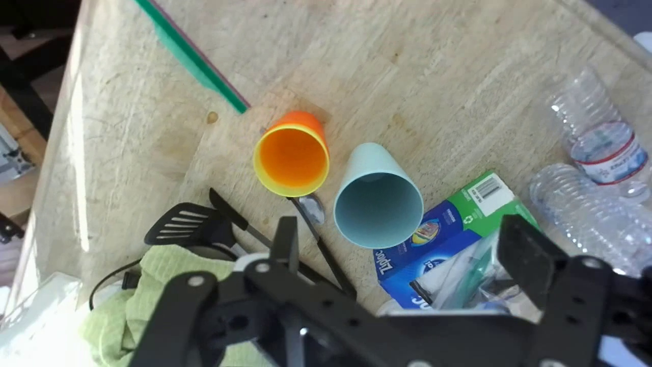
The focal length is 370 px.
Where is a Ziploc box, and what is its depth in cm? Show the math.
Position in the image: (462, 219)
Endpoints: (386, 290), (512, 192)
Size in the image = sqrt((512 - 386)^2 + (290 - 192)^2) = 160 px
Real size ≈ 18.9 cm
Distance from the camera = focal length * real size / size in the image = 370 * 18.9 / 160 = 43.7 cm
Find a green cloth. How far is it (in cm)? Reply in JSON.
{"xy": [114, 325], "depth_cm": 53.8}
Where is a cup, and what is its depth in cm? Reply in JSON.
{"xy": [291, 152], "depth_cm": 45.2}
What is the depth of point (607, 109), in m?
0.387
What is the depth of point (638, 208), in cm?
43.2
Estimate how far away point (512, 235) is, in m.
0.148
